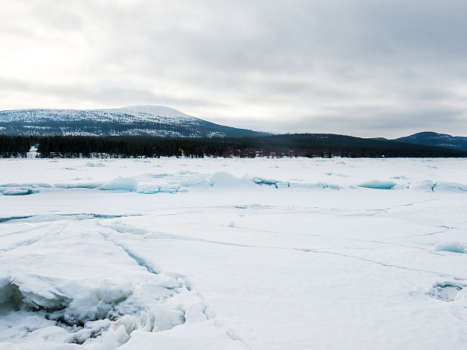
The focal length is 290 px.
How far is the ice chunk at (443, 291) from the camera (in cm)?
257.2
